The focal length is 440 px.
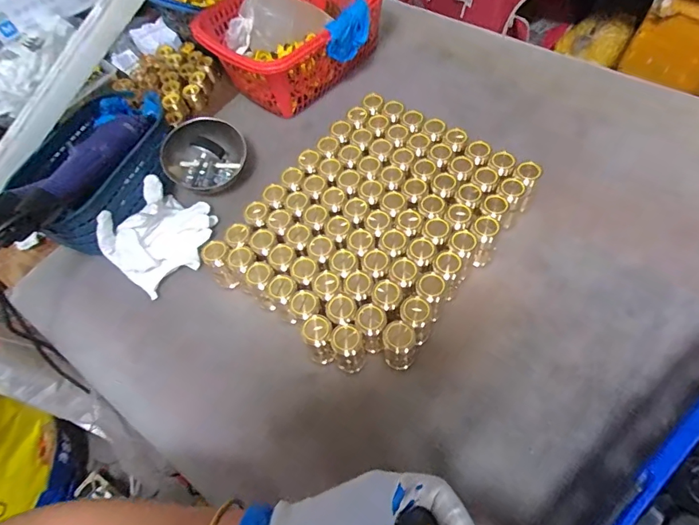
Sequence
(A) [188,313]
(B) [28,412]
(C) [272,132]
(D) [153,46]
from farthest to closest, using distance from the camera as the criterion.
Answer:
(B) [28,412], (D) [153,46], (C) [272,132], (A) [188,313]

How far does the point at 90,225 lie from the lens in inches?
20.92

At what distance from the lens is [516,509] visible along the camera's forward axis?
390mm

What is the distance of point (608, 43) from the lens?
1333 millimetres

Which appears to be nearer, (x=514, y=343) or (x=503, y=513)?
(x=503, y=513)

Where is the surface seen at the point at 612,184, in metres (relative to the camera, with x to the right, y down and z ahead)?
(0.326, -0.097, 0.547)

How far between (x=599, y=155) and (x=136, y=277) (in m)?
0.606

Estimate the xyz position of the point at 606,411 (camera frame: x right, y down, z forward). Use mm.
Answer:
(247, 144, 425)

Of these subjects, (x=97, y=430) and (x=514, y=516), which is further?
(x=97, y=430)

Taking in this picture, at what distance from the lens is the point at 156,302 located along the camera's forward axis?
0.535m

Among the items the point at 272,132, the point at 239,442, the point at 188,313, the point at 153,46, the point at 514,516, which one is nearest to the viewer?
the point at 514,516

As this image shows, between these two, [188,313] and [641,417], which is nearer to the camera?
[641,417]

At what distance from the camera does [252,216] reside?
0.519m

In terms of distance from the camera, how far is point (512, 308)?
19.22 inches

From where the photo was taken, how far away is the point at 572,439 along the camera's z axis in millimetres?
414

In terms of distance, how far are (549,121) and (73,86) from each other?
62.9cm

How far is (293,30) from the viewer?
67.2 cm

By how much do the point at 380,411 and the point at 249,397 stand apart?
138mm

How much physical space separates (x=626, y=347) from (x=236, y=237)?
434 millimetres

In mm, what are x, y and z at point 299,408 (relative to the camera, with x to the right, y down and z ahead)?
(-51, 151, 456)

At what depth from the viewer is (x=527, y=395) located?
1.424 ft

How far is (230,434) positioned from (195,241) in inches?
9.64

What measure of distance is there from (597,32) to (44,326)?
5.293 feet
